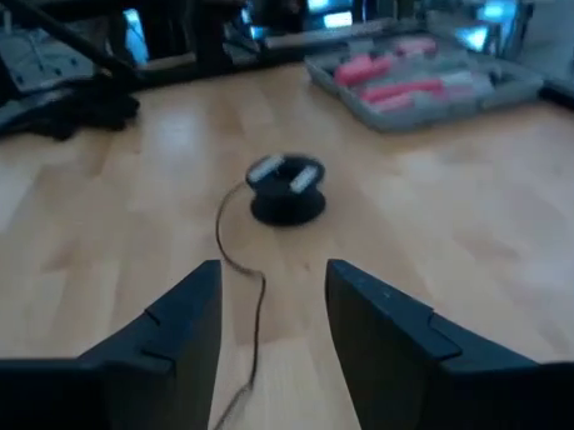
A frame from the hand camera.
Q: Judging by the image, how wide do you think the small round black spool is in centimetres? Return JSON.
A: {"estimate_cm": 5.0}
Q: what is distance of the small round black spool to the camera
Give it in centimetres. Return JSON.
A: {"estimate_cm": 35.4}
